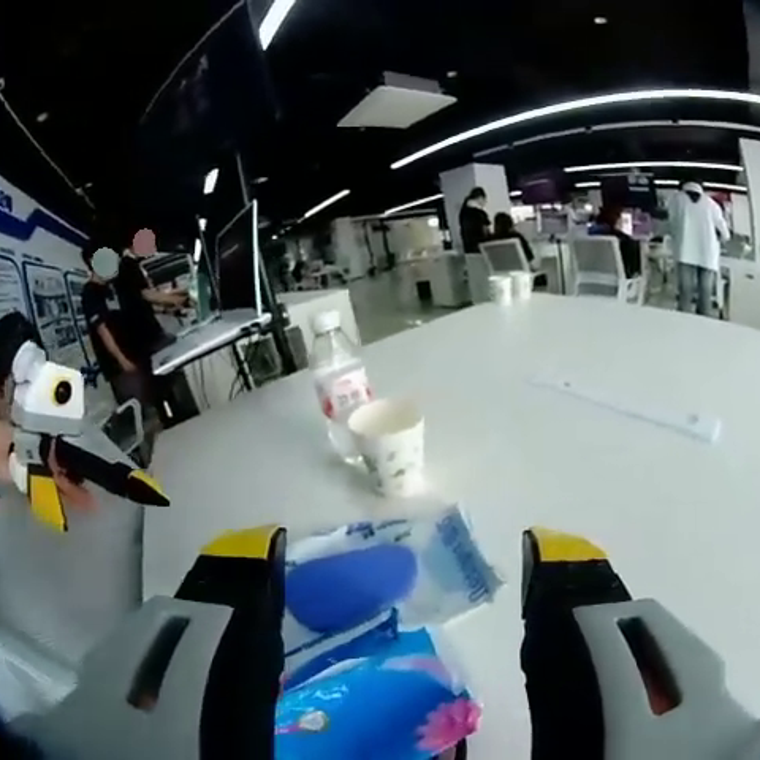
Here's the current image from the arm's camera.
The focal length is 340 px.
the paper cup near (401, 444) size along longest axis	3.7 inches
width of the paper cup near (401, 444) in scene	2.3 inches
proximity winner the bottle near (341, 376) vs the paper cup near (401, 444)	the paper cup
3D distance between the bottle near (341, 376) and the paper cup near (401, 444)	3.9 inches
